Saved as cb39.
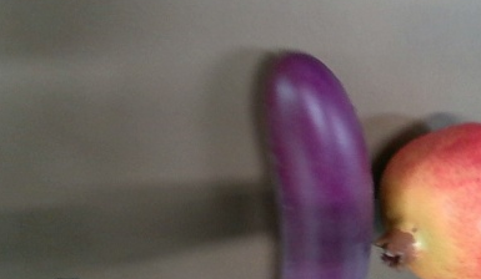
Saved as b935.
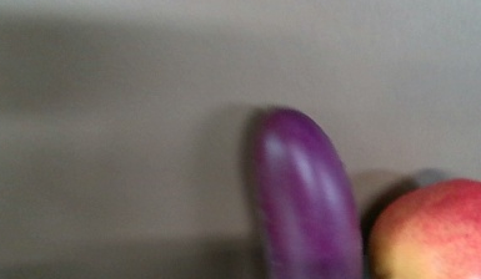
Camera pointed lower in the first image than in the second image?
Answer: Yes.
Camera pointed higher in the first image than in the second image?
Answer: No.
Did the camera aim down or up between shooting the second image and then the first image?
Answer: Down.
